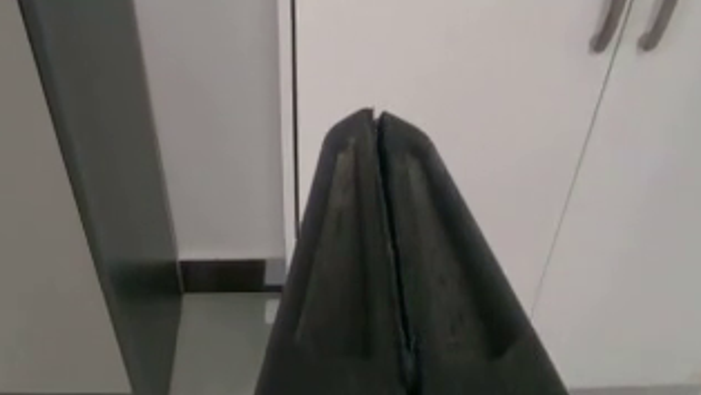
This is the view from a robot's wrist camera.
Question: How far does the spot at pixel (693, 362) lie from the point of view of this shot? Report lengths in centimetres.
Answer: 86.7cm

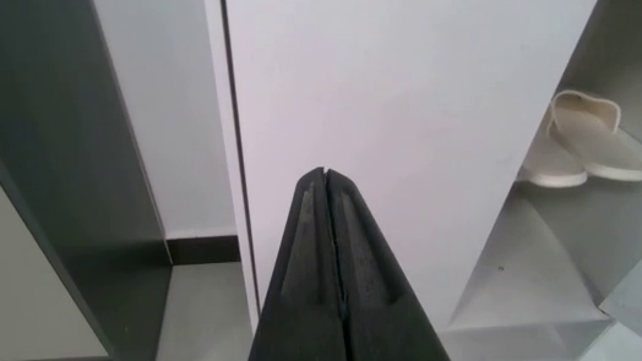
Question: How far does the spot at pixel (91, 121) lie from the point of view of this shot? Report lengths in centimetres.
Answer: 44.4cm

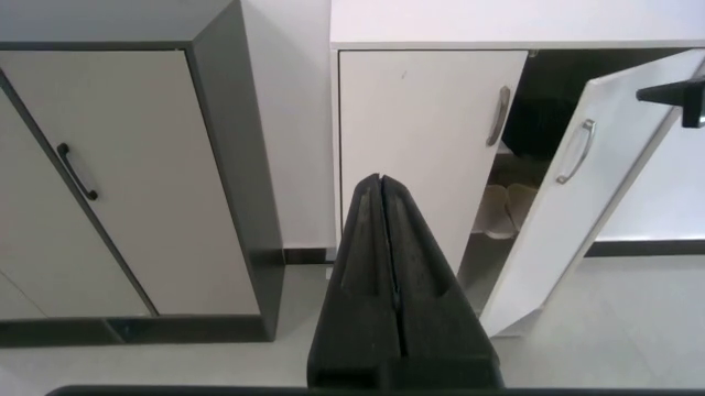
Question: How far does the spot at pixel (23, 25) lie from the point of view of this shot? Report lengths in centimetres.
Answer: 47.8cm

